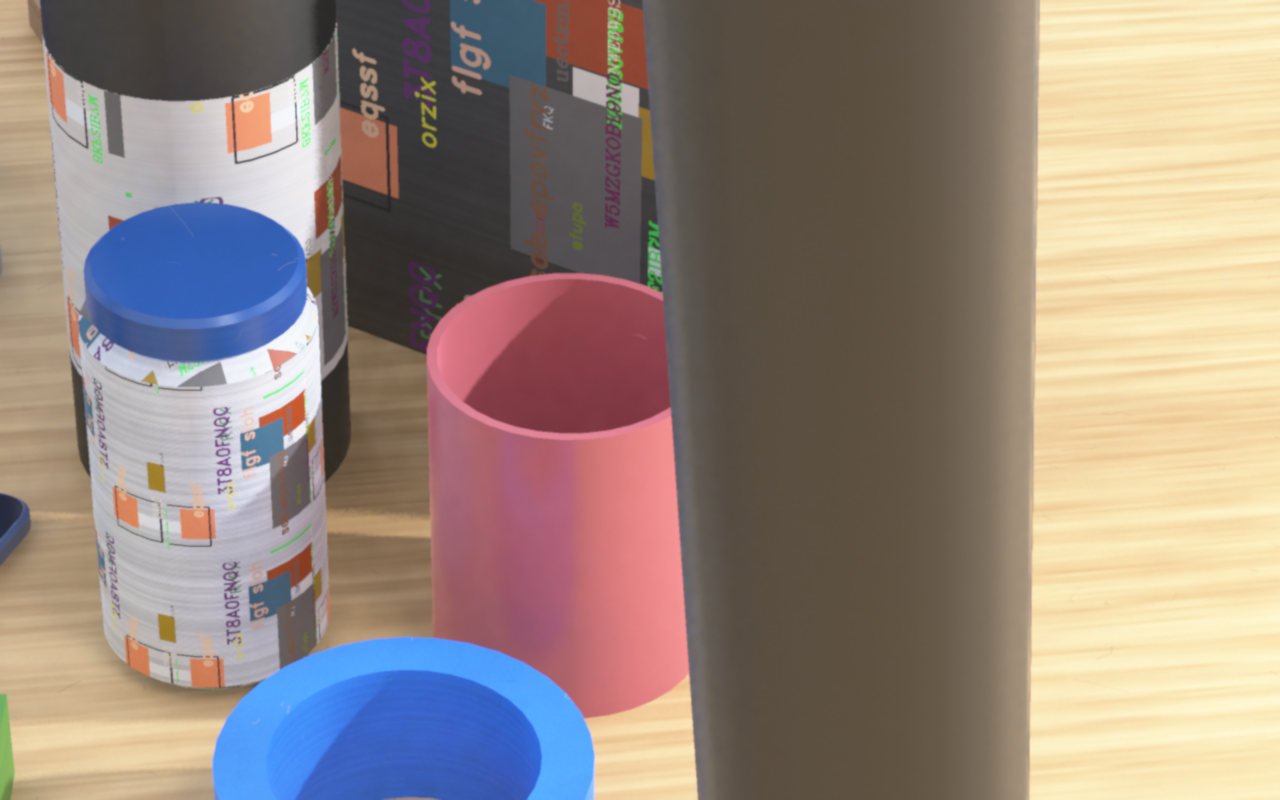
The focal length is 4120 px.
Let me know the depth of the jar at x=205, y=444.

46.0 inches

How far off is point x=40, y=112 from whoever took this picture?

58.6 inches

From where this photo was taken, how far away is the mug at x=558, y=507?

46.2 inches

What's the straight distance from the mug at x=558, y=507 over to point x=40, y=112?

15.4 inches

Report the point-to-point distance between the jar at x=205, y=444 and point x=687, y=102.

21.6 inches

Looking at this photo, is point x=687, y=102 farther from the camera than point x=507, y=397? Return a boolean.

False

